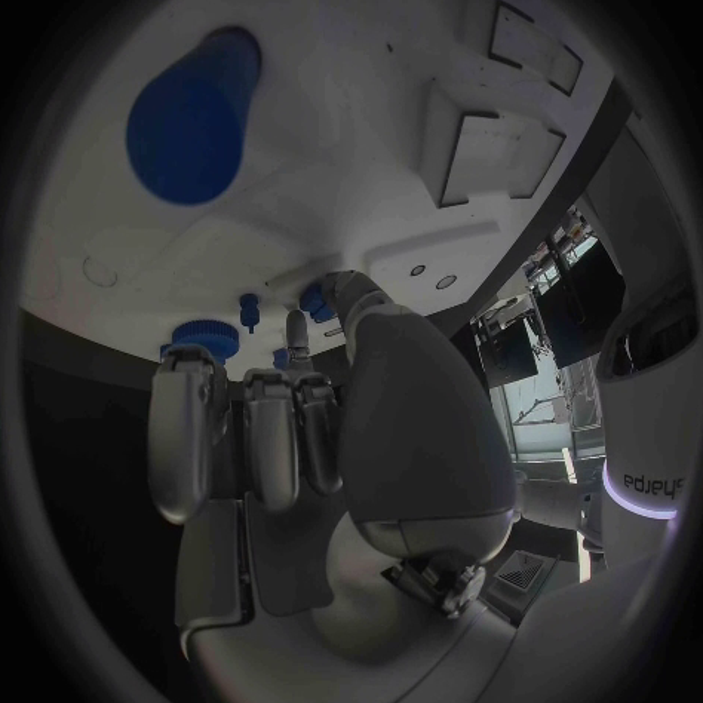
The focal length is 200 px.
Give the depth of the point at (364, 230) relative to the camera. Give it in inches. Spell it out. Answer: Four inches.
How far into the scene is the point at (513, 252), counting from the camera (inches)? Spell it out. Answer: Seven inches.
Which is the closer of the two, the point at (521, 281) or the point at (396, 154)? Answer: The point at (396, 154).
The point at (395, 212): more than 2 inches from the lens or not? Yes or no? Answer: Yes.
